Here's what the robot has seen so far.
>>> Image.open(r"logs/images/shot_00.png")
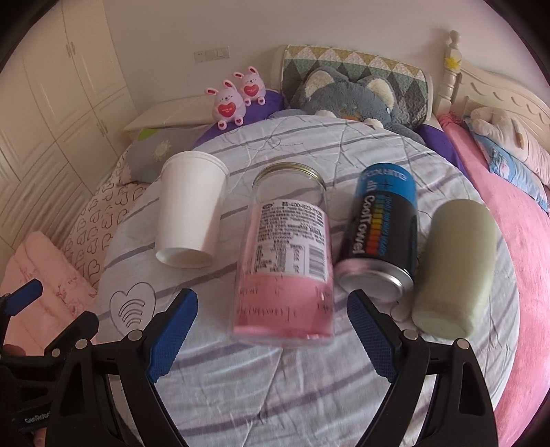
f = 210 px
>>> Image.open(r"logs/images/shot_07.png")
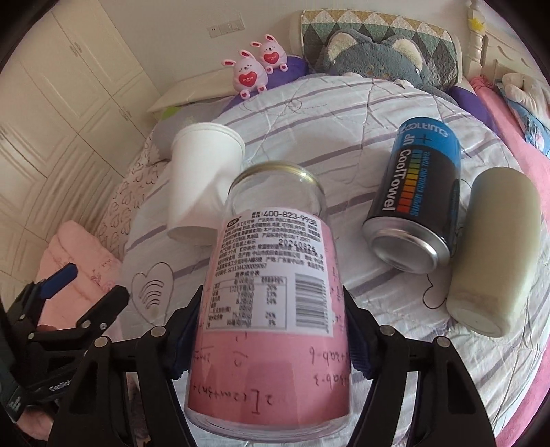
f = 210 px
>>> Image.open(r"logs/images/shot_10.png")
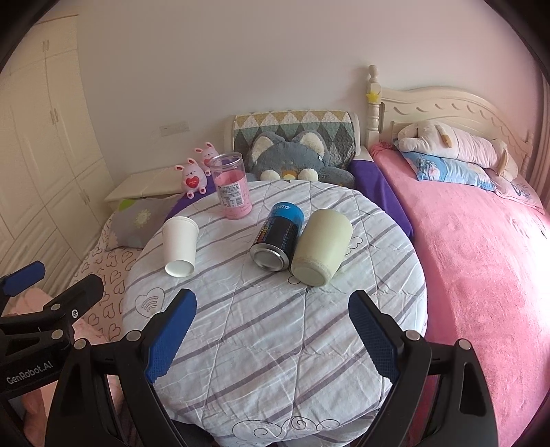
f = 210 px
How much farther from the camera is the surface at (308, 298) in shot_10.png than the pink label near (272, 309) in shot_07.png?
229 millimetres
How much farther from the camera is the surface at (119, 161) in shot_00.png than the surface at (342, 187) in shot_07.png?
948 millimetres
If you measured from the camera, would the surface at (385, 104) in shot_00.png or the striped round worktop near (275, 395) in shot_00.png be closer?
The striped round worktop near (275, 395) in shot_00.png
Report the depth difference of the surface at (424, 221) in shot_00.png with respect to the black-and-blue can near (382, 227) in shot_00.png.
64 millimetres
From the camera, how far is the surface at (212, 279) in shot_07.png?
84 millimetres
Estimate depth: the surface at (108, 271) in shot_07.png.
574 millimetres
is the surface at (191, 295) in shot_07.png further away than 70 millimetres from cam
Yes
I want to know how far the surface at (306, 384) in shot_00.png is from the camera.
129 millimetres
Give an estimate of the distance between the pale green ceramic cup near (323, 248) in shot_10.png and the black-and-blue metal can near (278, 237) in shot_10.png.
71 millimetres
